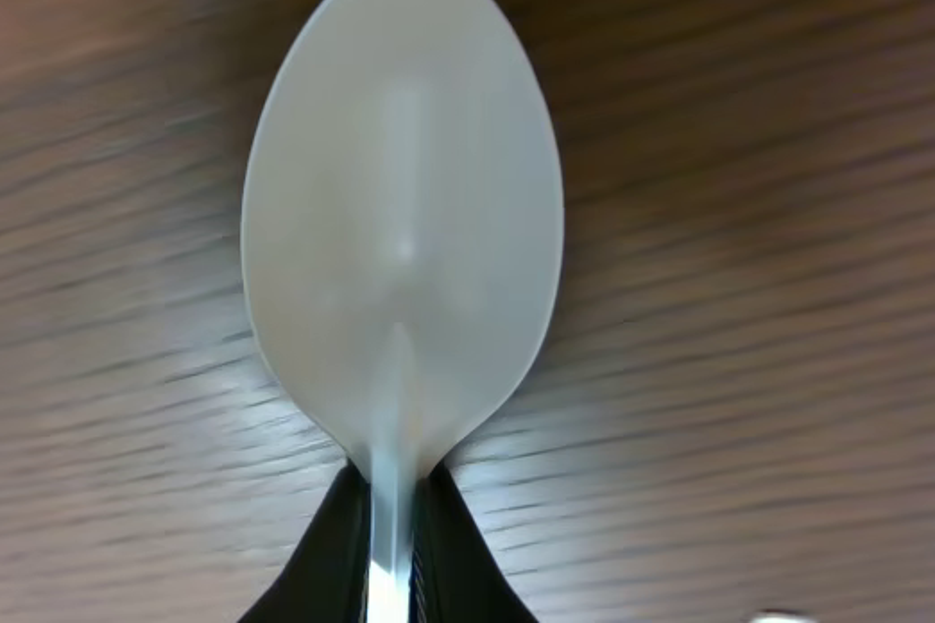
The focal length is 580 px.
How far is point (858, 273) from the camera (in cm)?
7.4
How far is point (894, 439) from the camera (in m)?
0.083
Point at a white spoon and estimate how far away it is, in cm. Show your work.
Position in the image: (403, 208)
Opposite edges: (248, 300), (552, 300)
Size in the image = 552 − 248 = 304 px
Actual size ≈ 4.1 cm
Depth = focal length × actual size ÷ size in the image = 580 × 4.1 ÷ 304 = 7.8 cm
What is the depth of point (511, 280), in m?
0.076
